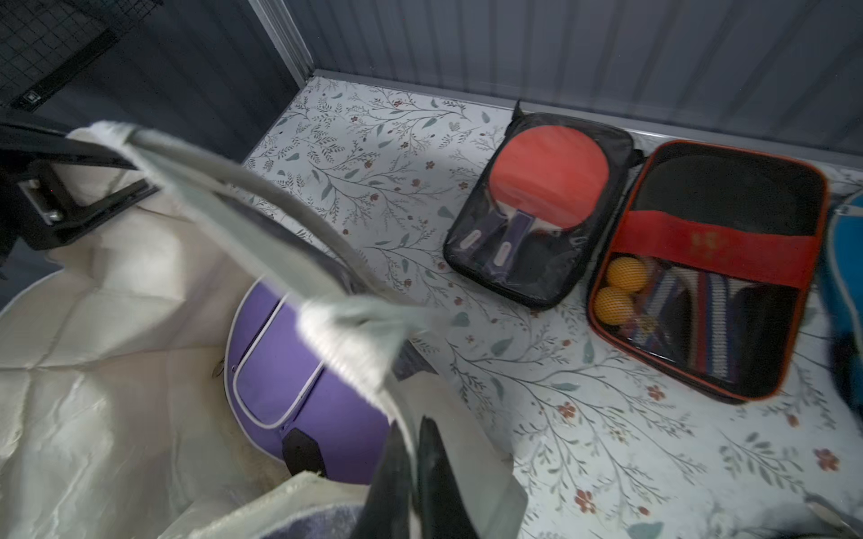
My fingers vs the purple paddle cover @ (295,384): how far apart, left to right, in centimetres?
Probably 10.5 centimetres left.

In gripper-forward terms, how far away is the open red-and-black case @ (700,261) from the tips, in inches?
Roughly 9.1 inches.

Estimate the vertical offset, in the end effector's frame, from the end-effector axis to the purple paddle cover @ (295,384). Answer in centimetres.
It's 10.7 centimetres down.

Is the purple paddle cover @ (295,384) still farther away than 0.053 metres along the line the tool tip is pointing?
yes

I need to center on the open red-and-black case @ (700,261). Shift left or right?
Right, as far as I can tell.

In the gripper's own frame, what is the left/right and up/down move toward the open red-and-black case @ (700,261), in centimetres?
Shift 29.8 centimetres right and 5.3 centimetres down.

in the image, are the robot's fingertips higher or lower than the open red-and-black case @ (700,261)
The robot's fingertips are lower in the image.

